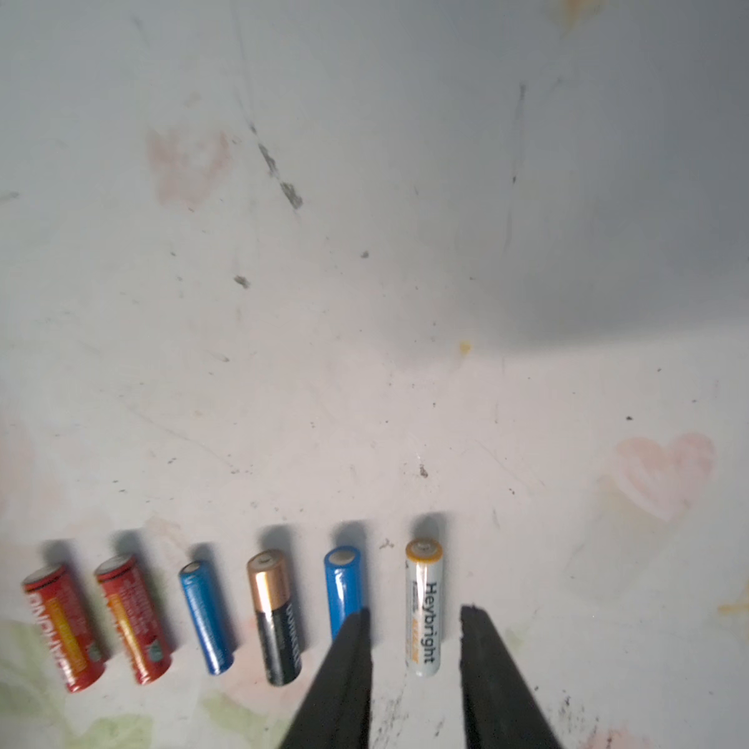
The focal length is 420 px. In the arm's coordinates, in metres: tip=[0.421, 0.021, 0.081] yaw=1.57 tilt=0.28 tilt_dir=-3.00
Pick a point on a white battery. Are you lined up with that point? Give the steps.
White battery: pixel (426, 565)
Going straight down, the gripper lands at: (411, 490)
Offset right in the image ≈ 0.006 m
Offset up in the image ≈ -0.021 m
Image right, in the arm's axes = (cos(yaw), sin(yaw)) = (cos(1.57), sin(1.57)) = (0.001, 1.000)
Image up, in the arm's axes = (-sin(yaw), cos(yaw)) = (-1.000, 0.001)
Move = offset right × image right + offset up × image up = 0.006 × (0.001, 1.000) + (-0.021) × (-1.000, 0.001) = (0.021, 0.006) m
Target = tip + move = (0.421, 0.021) + (0.021, 0.006) = (0.442, 0.027) m
Length of the move = √(0.021² + 0.006²) = 0.022 m
Lined up (within 0.02 m)? 0.022 ≥ 0.02, so no
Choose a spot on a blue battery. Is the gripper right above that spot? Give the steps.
Blue battery: pixel (197, 573)
Going straight down, the gripper lands at: (411, 490)
Offset right in the image ≈ -0.083 m
Offset up in the image ≈ -0.030 m
Image right, in the arm's axes = (cos(yaw), sin(yaw)) = (cos(1.57), sin(1.57)) = (0.001, 1.000)
Image up, in the arm's axes = (-sin(yaw), cos(yaw)) = (-1.000, 0.001)
Move = offset right × image right + offset up × image up = -0.083 × (0.001, 1.000) + (-0.030) × (-1.000, 0.001) = (0.030, -0.083) m
Target = tip + move = (0.421, 0.021) + (0.030, -0.083) = (0.451, -0.062) m
Length of the move = √(0.030² + (-0.083)²) = 0.088 m
Lined up (within 0.02 m)? 0.088 ≥ 0.02, so no
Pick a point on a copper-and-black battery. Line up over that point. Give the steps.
Copper-and-black battery: pixel (268, 565)
Going straight down, the gripper lands at: (411, 490)
Offset right in the image ≈ -0.053 m
Offset up in the image ≈ -0.024 m
Image right, in the arm's axes = (cos(yaw), sin(yaw)) = (cos(1.57), sin(1.57)) = (0.001, 1.000)
Image up, in the arm's axes = (-sin(yaw), cos(yaw)) = (-1.000, 0.001)
Move = offset right × image right + offset up × image up = -0.053 × (0.001, 1.000) + (-0.024) × (-1.000, 0.001) = (0.024, -0.053) m
Target = tip + move = (0.421, 0.021) + (0.024, -0.053) = (0.445, -0.032) m
Length of the move = √(0.024² + (-0.053)²) = 0.058 m
Lined up to begin with (within 0.02 m)? 0.058 ≥ 0.02, so no
